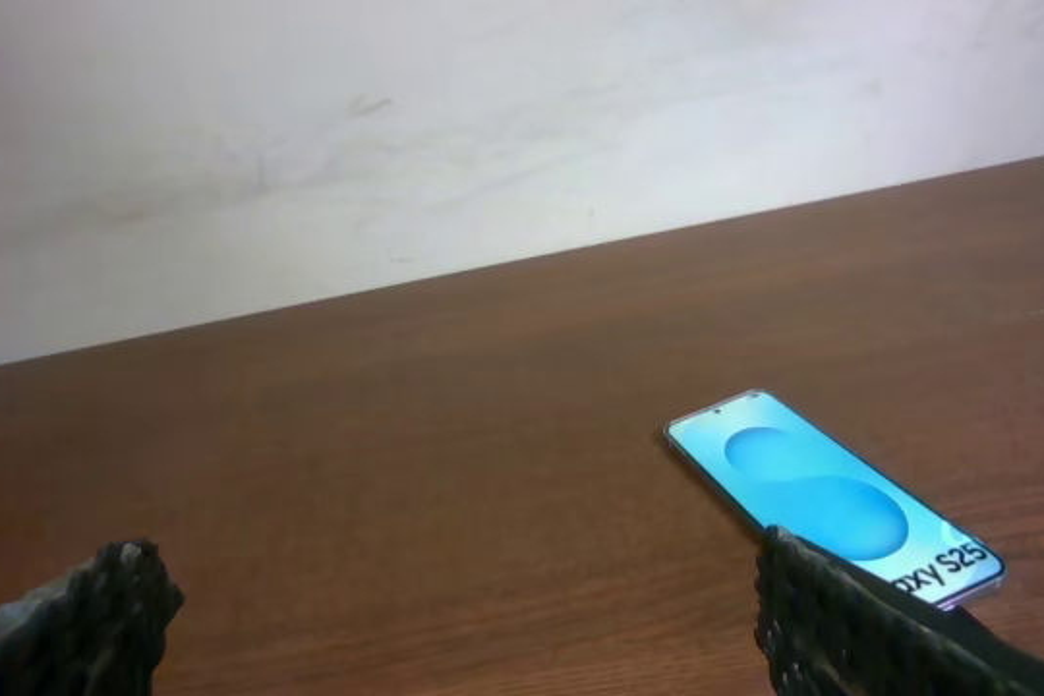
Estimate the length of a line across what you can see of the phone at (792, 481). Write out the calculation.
Physical size ~ 14.8 cm
Opposite edges: (695, 413), (960, 600)
Size in the image = sqrt((960 - 695)**2 + (600 - 413)**2) = 324 px
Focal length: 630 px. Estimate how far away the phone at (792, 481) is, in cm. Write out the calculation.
Distance = focal length * physical size / size in the image = 630 * 14.8 / 324 = 28.8 cm
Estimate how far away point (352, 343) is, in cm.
54.1
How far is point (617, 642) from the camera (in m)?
0.264
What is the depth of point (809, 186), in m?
0.604
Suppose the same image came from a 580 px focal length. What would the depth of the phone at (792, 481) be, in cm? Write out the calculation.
Distance = focal length * physical size / size in the image = 580 * 14.8 / 324 = 26.5 cm
